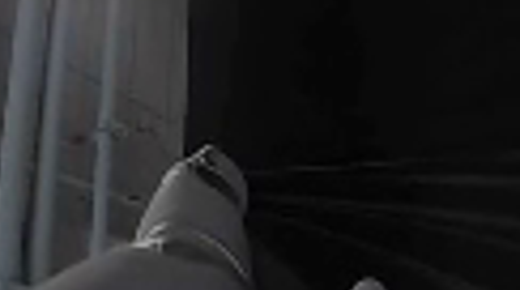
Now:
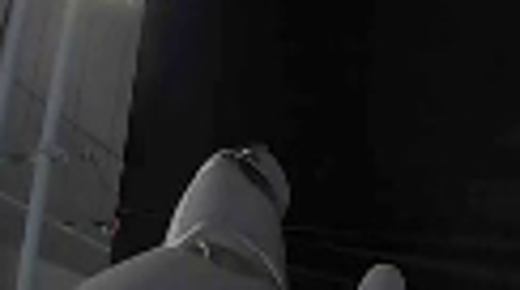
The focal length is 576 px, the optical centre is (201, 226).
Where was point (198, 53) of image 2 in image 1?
[250, 4]
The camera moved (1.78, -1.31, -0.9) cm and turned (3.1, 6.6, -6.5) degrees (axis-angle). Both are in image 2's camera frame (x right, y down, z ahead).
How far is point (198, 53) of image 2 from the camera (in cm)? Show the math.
In image 1: (250, 4)
Lens distortion: too large to triangulate
Estimated depth ~ 171.7 cm
